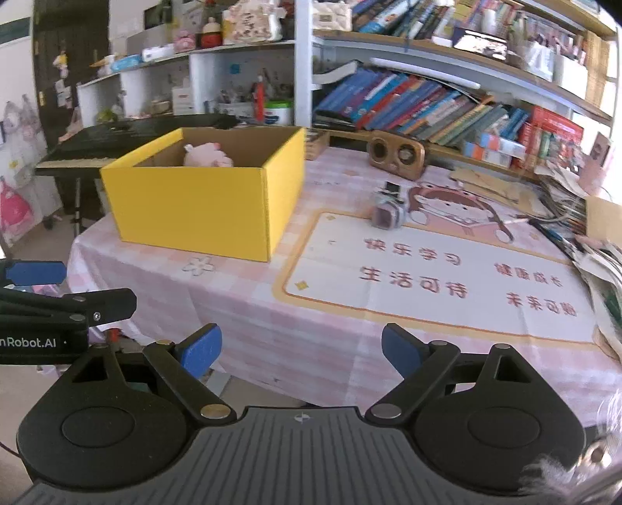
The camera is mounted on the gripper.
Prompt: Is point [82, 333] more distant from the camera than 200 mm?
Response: no

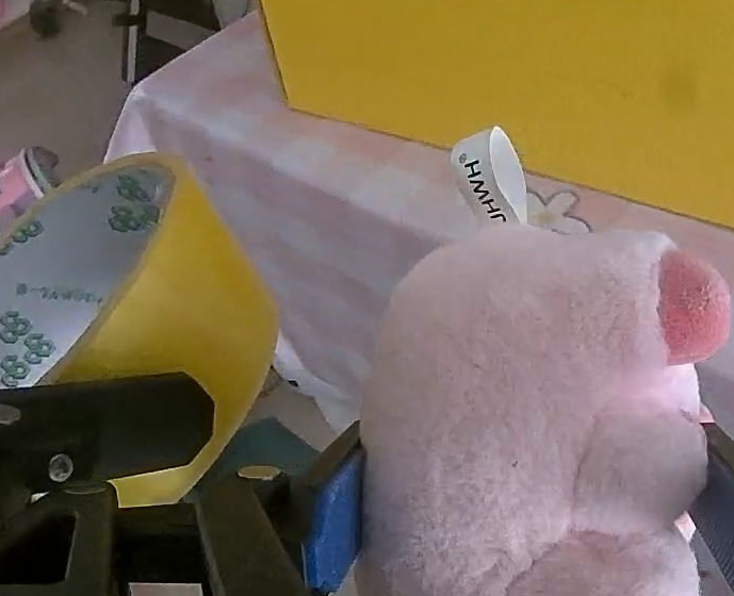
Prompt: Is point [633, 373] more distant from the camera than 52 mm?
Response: yes

